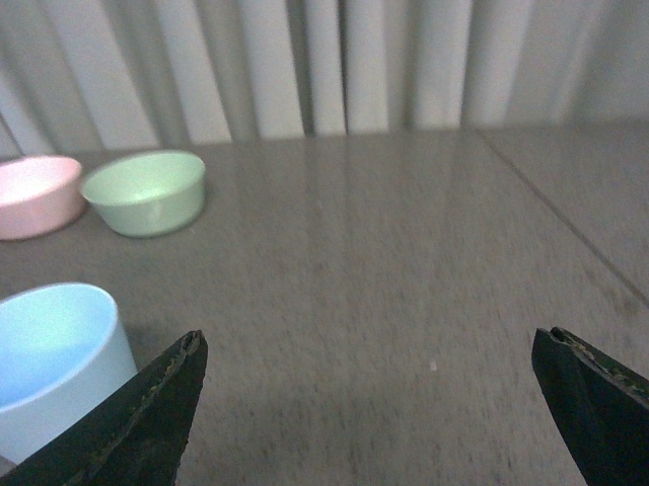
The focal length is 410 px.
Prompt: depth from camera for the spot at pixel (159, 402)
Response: It's roughly 7.6 cm from the lens.

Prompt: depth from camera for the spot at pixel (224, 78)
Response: It's roughly 57.5 cm from the lens.

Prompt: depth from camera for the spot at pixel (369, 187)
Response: It's roughly 46.1 cm from the lens.

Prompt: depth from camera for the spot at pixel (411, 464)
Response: It's roughly 21.0 cm from the lens.

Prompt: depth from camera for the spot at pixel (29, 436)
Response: It's roughly 16.2 cm from the lens.

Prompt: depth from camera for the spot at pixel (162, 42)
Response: It's roughly 54.2 cm from the lens.

